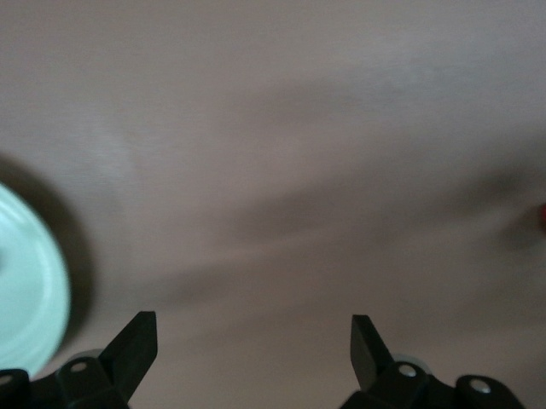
Given the gripper's current pointing direction, how far ahead of the fingertips is the pale mint-green plate at 35,289?
Answer:
88 mm
Sideways, where's the pale mint-green plate at 35,289 compared to the fingertips?
Answer:
left 175 mm
